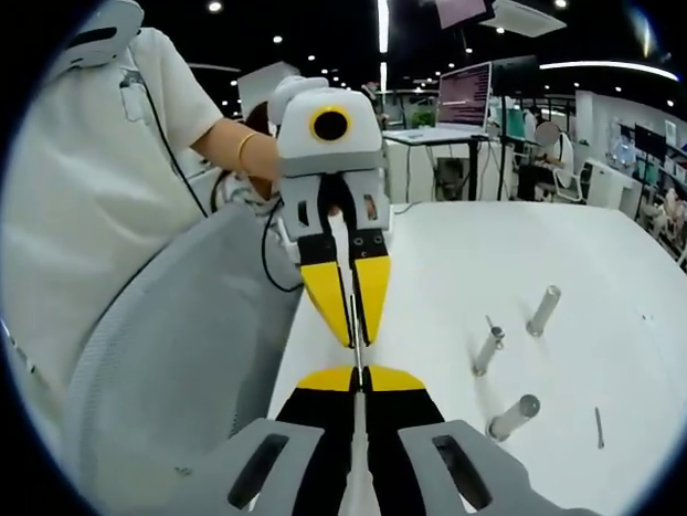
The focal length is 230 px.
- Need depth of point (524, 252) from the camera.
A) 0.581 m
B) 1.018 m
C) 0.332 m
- C
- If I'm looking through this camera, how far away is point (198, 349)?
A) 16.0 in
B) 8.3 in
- B
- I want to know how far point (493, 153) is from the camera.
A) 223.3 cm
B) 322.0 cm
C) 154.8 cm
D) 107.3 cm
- C
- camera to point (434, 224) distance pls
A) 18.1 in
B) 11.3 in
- A
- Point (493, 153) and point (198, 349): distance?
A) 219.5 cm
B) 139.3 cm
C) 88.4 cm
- A
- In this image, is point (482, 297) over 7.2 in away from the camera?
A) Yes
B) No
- A
